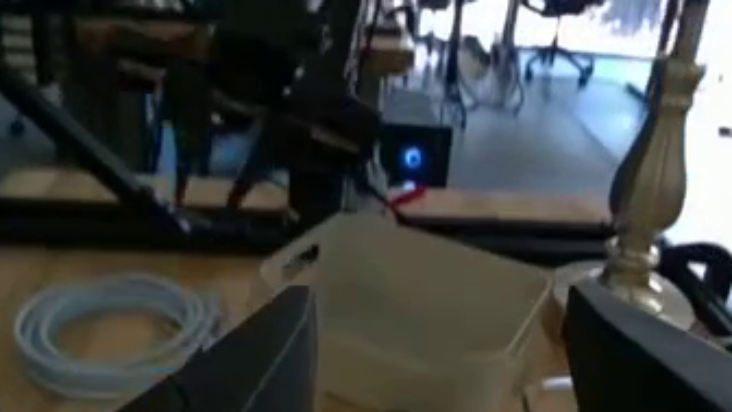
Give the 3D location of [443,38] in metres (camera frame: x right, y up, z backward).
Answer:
(0.448, 0.965, -4.079)

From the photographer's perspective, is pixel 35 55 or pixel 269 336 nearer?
pixel 269 336

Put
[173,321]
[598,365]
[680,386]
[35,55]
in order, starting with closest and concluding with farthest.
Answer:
[680,386] → [598,365] → [173,321] → [35,55]

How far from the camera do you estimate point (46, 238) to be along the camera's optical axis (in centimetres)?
70.0

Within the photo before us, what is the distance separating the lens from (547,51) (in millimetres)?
4424

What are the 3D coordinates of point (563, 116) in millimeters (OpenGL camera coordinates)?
(1145, 519, -4086)

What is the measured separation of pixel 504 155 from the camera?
11.098 ft

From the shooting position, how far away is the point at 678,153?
557 millimetres

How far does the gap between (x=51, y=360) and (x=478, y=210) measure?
50.0 cm

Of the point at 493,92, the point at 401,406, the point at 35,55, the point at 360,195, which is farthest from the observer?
the point at 493,92

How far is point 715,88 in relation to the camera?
4.397 meters

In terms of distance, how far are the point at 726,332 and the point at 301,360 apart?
0.620 meters

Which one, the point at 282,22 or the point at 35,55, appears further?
the point at 35,55

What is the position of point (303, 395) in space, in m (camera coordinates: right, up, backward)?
(-0.008, -0.025, -0.094)

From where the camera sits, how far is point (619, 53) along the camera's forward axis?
4576 millimetres

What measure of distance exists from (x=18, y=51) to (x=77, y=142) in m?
1.269

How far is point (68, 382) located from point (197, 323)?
10.4 centimetres

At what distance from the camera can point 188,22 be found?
1750 mm

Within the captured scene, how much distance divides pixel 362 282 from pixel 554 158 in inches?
115.53

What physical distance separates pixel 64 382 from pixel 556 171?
116.48 inches

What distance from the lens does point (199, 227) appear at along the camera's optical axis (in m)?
0.703

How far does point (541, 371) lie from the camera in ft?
1.863

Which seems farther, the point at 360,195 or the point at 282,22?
the point at 360,195
